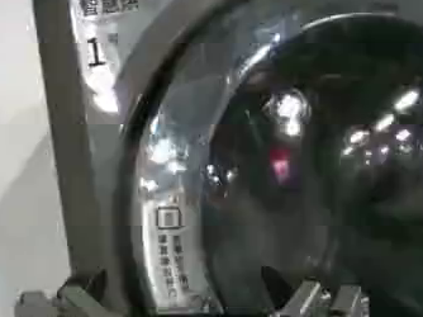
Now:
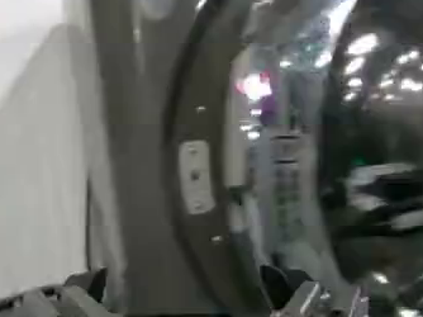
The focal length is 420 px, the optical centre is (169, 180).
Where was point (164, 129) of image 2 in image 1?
[116, 198]
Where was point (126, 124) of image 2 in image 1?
[78, 195]
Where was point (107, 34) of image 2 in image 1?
[58, 107]
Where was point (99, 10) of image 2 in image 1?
[51, 85]
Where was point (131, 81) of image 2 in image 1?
[81, 151]
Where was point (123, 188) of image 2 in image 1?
[78, 260]
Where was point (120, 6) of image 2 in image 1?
[69, 80]
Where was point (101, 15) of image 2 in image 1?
[53, 90]
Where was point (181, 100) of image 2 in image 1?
[133, 168]
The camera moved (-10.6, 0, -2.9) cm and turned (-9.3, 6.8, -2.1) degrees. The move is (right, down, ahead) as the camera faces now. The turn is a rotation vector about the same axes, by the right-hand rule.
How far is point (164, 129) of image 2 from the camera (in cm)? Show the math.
In image 1: (116, 198)
Lens distortion: small
Without the rotation = (116, 198) rotated by (9.3, -6.8, 2.1) degrees = (64, 126)
Shift in x = 64 − 164 = -100 px
Pixels from centre = 64 − 169 = -105 px
Depth = (focal length × move right − pixels from centre × move ahead) / shift = (420 × (-10.6) − (-105) × (-2.9)) / (-100) = (-4452 − 304.5) / (-100) = -4756.5 / (-100) = 47.6 cm
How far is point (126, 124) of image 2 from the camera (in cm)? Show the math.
In image 1: (78, 195)
Lens distortion: small
Without the rotation = (78, 195) rotated by (9.3, -6.8, 2.1) degrees = (24, 121)
Shift in x = 24 − 126 = -102 px
Pixels from centre = 24 − 169 = -145 px
Depth = (focal length × move right − pixels from centre × move ahead) / shift = (420 × (-10.6) − (-145) × (-2.9)) / (-102) = (-4452 − 420.5) / (-102) = -4872.5 / (-102) = 47.8 cm
